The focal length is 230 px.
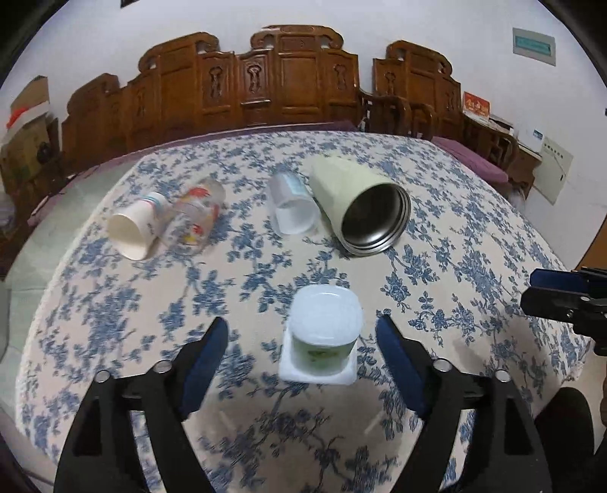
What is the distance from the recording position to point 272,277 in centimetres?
23.7

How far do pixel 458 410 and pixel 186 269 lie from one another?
0.892 ft

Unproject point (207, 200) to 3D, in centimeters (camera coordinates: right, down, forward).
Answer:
(-11.7, -7.0, 26.2)

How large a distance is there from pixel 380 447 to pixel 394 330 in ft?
0.366

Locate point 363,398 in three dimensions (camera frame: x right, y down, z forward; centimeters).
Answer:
(4.7, 11.0, 15.4)

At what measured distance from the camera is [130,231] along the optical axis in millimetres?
231

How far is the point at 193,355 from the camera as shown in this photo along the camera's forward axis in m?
0.080

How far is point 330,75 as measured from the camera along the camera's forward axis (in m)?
1.016

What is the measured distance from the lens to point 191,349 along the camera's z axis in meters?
0.083

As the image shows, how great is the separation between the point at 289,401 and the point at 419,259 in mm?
213

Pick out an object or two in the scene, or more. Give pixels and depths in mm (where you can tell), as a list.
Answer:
- paper cup [133, 228]: 227 mm
- large cream steel tumbler [360, 205]: 271 mm
- small green yogurt cup [323, 334]: 133 mm
- clear plastic cup [292, 207]
- printed glass [194, 216]

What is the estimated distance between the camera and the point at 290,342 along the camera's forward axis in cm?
19.0

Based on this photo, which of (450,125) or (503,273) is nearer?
(503,273)

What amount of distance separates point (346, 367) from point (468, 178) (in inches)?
22.89

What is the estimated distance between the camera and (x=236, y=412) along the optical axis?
0.145 metres

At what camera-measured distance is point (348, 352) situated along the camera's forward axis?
0.144 meters

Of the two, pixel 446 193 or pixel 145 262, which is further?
pixel 446 193
